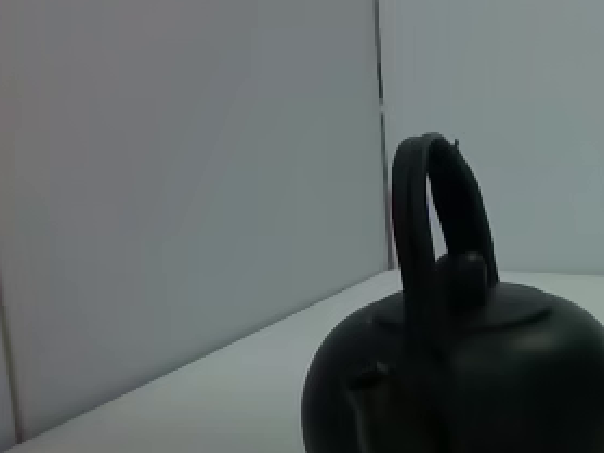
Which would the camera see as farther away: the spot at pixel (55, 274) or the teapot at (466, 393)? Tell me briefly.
The spot at pixel (55, 274).
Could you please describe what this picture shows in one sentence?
A dark, rounded kettle or teapot with a tall arched handle sits on a white surface, with pale panels behind it.
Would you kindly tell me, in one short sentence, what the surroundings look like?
It is a plain white surface enclosed by pale, smooth panels.
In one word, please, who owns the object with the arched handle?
Unknown
